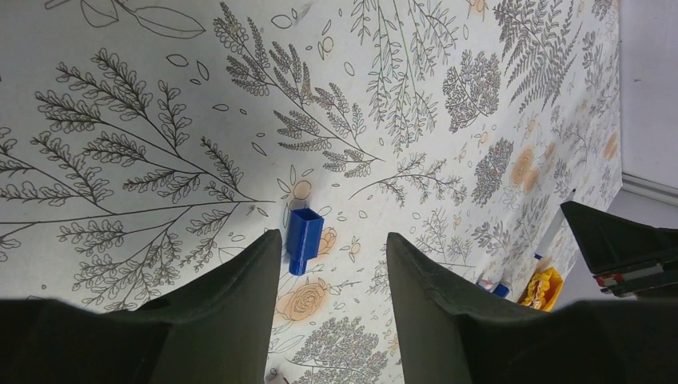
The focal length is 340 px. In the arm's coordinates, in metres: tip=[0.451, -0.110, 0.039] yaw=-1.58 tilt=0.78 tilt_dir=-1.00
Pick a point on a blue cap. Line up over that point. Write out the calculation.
Blue cap: at (305, 231)
Spot straight below the gripper: (306, 218)
Error right in the picture ≈ -0.003 m
Error up in the picture ≈ -0.005 m
Picture right, in the arm's axes = (cos(yaw), sin(yaw)) = (cos(-1.58), sin(-1.58)) = (-0.009, -1.000)
Picture up, in the arm's axes = (-sin(yaw), cos(yaw)) = (1.000, -0.009)
Move = error right × picture right + error up × picture up = -0.003 × (-0.009, -1.000) + (-0.005) × (1.000, -0.009) = (-0.005, 0.003) m
Goal = tip + move = (0.451, -0.110) + (-0.005, 0.003) = (0.446, -0.107) m
Distance to move = √((-0.005)² + 0.003²) = 0.006 m
Already lined up (within 0.02 m)? 0.006 < 0.02, so yes
